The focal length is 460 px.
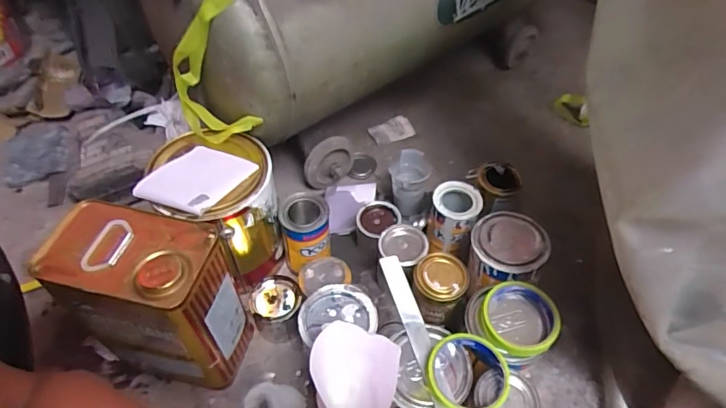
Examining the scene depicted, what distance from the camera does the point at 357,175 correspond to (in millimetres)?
925

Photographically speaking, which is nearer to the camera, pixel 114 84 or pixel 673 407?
pixel 673 407

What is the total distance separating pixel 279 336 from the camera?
707 mm

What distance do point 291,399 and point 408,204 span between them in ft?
1.239

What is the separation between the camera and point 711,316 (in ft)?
1.512

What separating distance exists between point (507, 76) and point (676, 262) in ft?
2.924

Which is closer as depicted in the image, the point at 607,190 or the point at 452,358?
the point at 607,190

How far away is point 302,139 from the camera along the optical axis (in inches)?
33.72

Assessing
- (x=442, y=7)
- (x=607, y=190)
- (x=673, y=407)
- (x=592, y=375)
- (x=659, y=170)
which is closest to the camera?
(x=659, y=170)

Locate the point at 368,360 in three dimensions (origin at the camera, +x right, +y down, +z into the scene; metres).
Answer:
(0.007, 0.187, 0.551)

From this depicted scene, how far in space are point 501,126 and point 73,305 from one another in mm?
874

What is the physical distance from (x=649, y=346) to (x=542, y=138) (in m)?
0.516

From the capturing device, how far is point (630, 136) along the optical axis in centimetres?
40.1

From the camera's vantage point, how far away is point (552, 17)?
4.237ft

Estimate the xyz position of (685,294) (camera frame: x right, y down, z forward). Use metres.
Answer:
(0.325, 0.092, 0.455)

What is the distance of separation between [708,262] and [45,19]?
1.622 metres

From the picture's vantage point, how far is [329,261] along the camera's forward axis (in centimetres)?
71.0

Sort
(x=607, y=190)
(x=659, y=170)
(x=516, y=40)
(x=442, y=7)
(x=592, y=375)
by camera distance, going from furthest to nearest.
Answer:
(x=516, y=40) > (x=442, y=7) > (x=592, y=375) > (x=607, y=190) > (x=659, y=170)

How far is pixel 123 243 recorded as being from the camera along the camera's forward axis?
1.674 ft

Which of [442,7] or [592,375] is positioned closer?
[592,375]

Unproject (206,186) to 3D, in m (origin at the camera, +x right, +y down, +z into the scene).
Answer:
(-0.203, -0.023, 0.608)

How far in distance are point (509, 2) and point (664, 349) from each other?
73.1 cm

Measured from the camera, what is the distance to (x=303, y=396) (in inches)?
25.73
